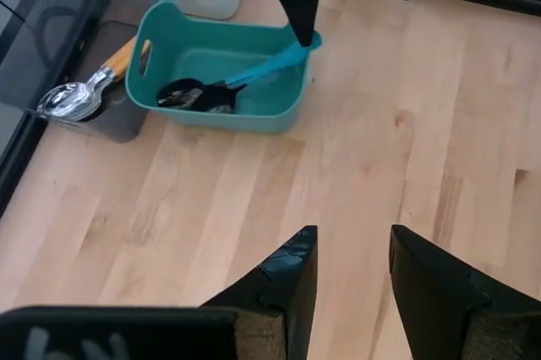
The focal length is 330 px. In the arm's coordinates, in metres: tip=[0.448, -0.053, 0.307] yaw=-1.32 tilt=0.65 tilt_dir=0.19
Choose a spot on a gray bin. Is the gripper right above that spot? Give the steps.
Gray bin: at (124, 113)
Going straight down, the gripper lands at: (318, 278)
Gap right in the picture ≈ -0.251 m
Gap up in the picture ≈ 0.202 m
Picture right, in the arm's axes = (cos(yaw), sin(yaw)) = (cos(-1.32), sin(-1.32)) = (0.248, -0.969)
Picture up, in the arm's axes = (-sin(yaw), cos(yaw)) = (0.969, 0.248)
Move = gap right × picture right + gap up × picture up = -0.251 × (0.248, -0.969) + 0.202 × (0.969, 0.248) = (0.133, 0.293) m
Target = tip + move = (0.448, -0.053) + (0.133, 0.293) = (0.581, 0.240) m
Length of the move = √(0.133² + 0.293²) = 0.322 m
Lined up (within 0.02 m)? 0.322 ≥ 0.02, so no
